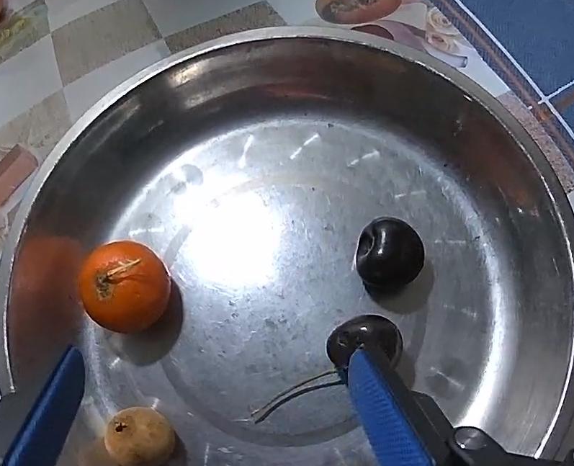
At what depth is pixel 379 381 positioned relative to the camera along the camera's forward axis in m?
0.094

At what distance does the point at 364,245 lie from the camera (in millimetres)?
168

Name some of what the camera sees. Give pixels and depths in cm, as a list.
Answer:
- brown round fruit [139, 438]: 14.1 cm
- orange [123, 284]: 15.3 cm

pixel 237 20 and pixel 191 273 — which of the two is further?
pixel 237 20

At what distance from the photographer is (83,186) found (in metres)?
0.181

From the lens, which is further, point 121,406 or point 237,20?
point 237,20

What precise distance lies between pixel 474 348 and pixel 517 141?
84 mm

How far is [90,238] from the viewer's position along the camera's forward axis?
0.608 ft

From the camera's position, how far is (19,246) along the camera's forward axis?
0.526ft

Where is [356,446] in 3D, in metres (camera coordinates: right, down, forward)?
(0.029, 0.082, 0.156)

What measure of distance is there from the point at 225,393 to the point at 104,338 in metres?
0.058

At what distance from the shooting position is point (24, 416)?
6.9 cm

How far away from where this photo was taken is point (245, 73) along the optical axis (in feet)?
0.635

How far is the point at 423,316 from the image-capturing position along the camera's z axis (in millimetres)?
172

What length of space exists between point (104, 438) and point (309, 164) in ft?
0.472

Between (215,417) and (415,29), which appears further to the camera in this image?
(415,29)

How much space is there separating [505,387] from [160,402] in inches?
5.47

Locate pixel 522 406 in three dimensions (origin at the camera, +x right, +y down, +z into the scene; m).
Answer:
(0.091, 0.063, 0.140)
